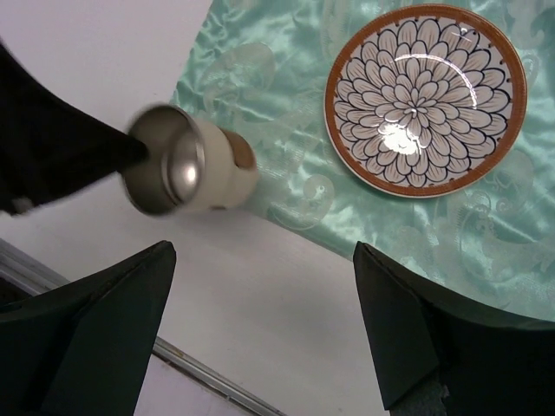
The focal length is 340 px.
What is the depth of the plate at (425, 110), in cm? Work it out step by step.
Physical size ≈ 20.5 cm
Edge pixels: (325, 101), (525, 101)
Size in the image = 525 − 325 = 200 px
Depth = focal length × physical size ÷ size in the image = 340 × 20.5 ÷ 200 = 34.9 cm
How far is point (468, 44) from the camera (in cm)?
36.4
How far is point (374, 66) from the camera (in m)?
0.392
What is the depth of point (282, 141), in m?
0.417
